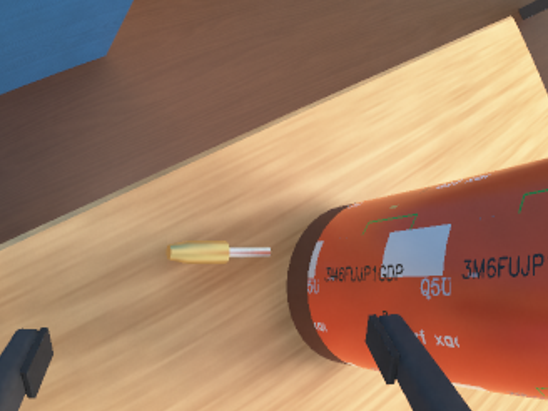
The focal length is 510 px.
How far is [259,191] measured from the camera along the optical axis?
0.196 metres

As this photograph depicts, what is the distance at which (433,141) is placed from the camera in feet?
0.810

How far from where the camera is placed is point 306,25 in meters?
1.223

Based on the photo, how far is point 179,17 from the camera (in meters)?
1.058

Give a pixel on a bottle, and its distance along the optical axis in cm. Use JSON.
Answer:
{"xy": [545, 274], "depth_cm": 10.0}

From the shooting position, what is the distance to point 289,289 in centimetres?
19.4

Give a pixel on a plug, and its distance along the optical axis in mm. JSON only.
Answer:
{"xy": [211, 251], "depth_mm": 175}

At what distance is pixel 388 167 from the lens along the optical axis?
229 mm
